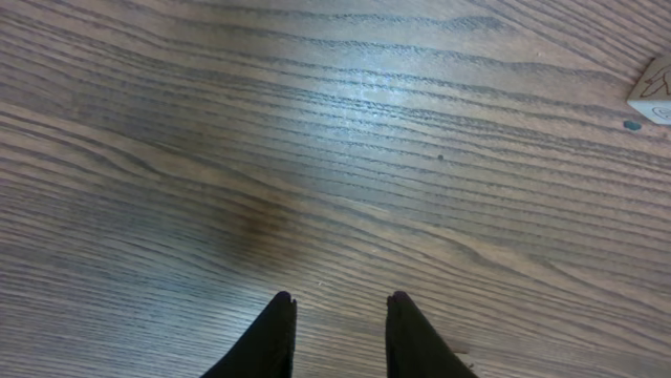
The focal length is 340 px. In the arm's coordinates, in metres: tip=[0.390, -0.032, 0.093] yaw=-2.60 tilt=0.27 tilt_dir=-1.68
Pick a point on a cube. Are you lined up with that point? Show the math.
Cube: at (648, 100)
Going straight down, the gripper lands at: (305, 206)
Gap right in the picture ≈ 0.197 m
Gap up in the picture ≈ 0.062 m
Picture right, in the arm's axes = (cos(yaw), sin(yaw)) = (cos(-2.60), sin(-2.60)) = (-0.857, -0.516)
Picture up, in the arm's axes = (-sin(yaw), cos(yaw)) = (0.516, -0.857)
Move = gap right · picture right + gap up · picture up = 0.197 · (-0.857, -0.516) + 0.062 · (0.516, -0.857) = (-0.137, -0.155) m
Goal = tip + move = (0.390, -0.032) + (-0.137, -0.155) = (0.253, -0.187) m
Distance to move = √((-0.137)² + (-0.155)²) = 0.207 m
Lined up (within 0.02 m)? 0.207 ≥ 0.02, so no
